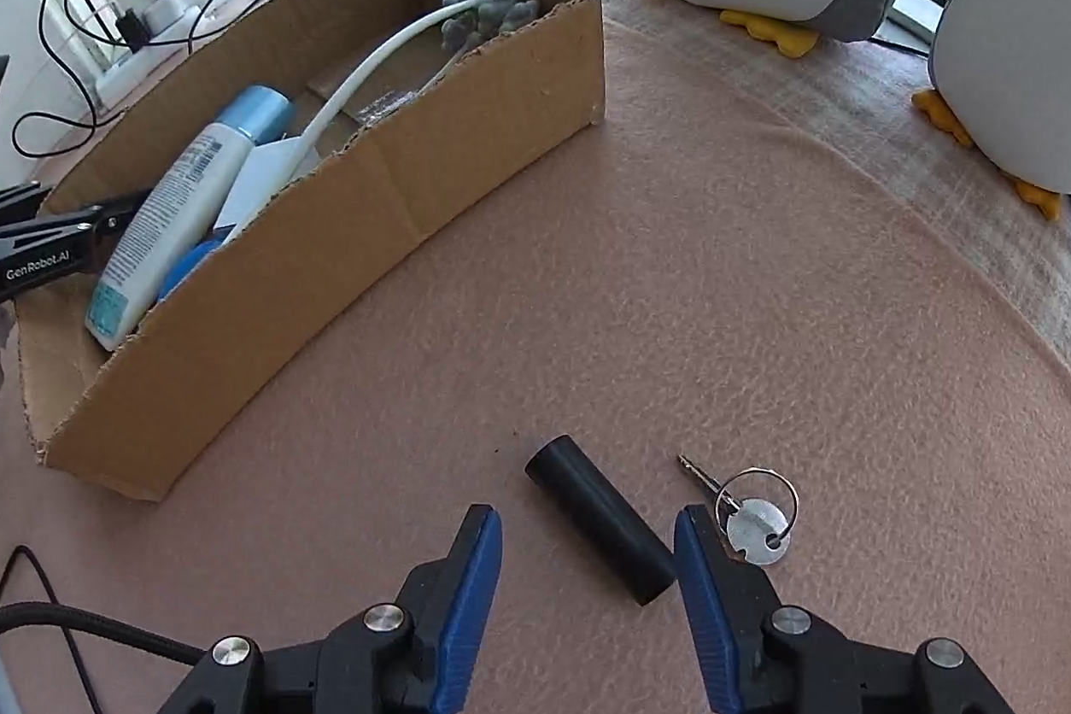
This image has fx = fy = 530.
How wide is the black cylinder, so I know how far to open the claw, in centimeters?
Approx. 1.5 cm.
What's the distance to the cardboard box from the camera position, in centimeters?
Approx. 13.0 cm.
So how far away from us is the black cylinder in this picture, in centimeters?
Approx. 14.1 cm.
